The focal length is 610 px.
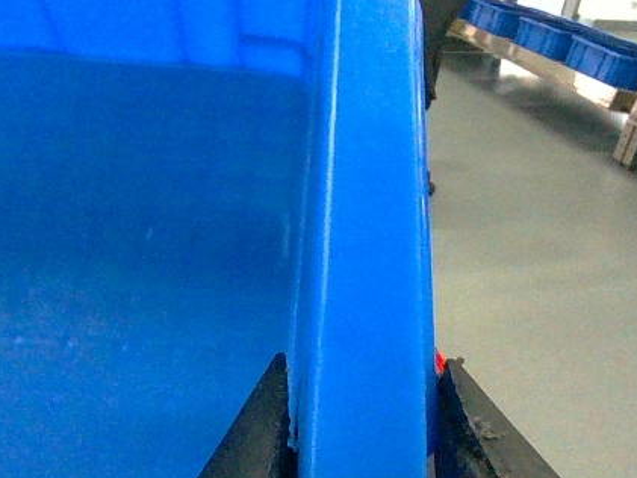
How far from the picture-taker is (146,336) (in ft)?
0.781

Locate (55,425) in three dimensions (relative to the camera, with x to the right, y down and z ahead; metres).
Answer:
(-0.097, 0.069, 0.220)

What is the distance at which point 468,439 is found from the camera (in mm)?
78

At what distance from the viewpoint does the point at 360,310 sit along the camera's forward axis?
82 millimetres

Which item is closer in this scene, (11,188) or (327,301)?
(327,301)

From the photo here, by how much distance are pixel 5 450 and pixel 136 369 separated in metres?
0.053

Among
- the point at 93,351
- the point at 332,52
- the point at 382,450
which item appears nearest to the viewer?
the point at 382,450

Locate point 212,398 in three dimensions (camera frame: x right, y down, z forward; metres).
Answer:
(-0.040, 0.060, 0.226)

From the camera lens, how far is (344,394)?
0.251ft

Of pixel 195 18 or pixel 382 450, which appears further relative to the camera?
pixel 195 18

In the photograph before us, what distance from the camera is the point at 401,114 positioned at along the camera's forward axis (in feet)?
0.320

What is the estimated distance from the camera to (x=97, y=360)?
9.13 inches

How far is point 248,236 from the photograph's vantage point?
264mm

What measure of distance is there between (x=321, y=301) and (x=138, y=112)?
0.227 m

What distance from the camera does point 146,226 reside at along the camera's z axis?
0.265 meters

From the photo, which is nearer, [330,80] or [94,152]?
[330,80]

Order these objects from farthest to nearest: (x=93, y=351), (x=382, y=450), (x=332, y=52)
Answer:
(x=93, y=351)
(x=332, y=52)
(x=382, y=450)

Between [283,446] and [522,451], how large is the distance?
0.030 metres

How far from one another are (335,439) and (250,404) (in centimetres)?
1.3

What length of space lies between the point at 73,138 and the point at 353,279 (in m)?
0.235

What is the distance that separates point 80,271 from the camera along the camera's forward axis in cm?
25.3

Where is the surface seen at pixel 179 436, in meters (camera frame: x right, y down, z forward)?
(-0.050, 0.071, 0.218)
